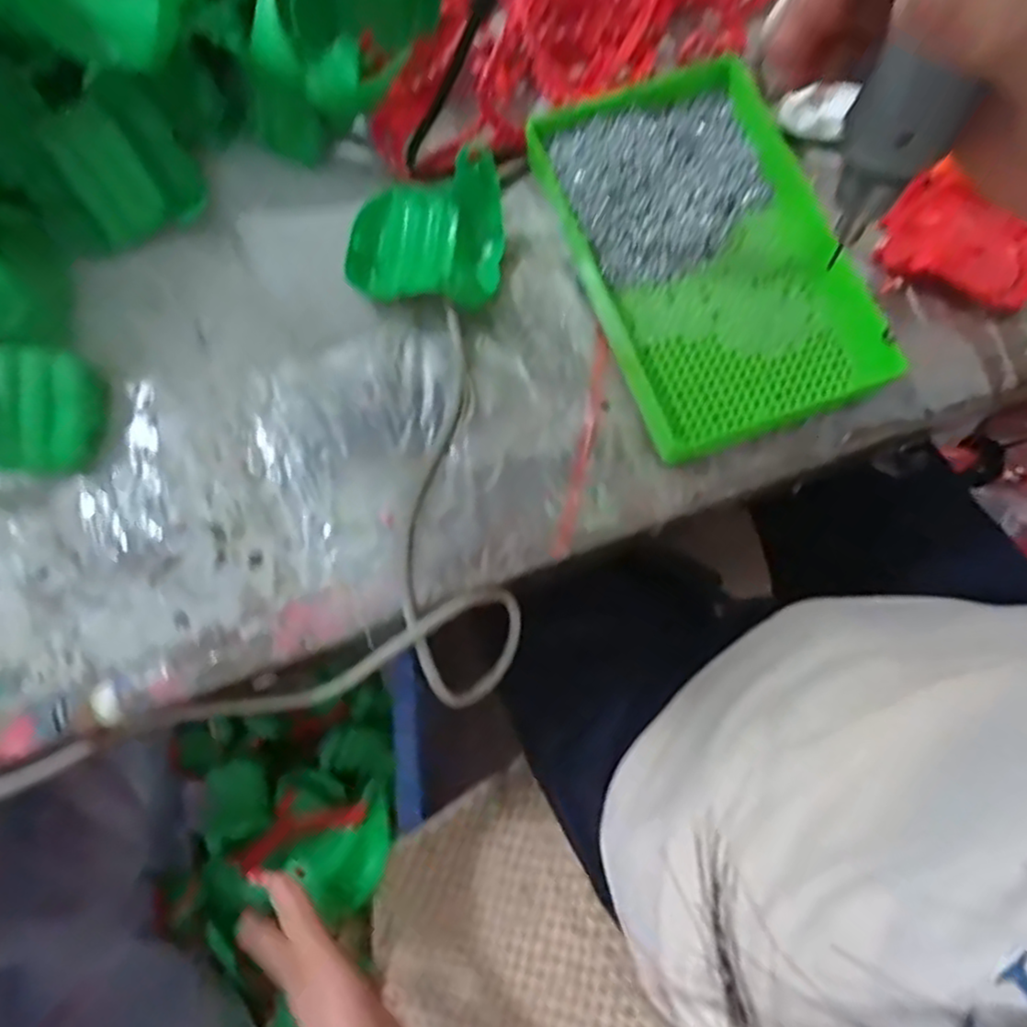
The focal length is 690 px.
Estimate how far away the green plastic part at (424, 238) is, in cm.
44.4
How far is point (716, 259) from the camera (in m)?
0.426
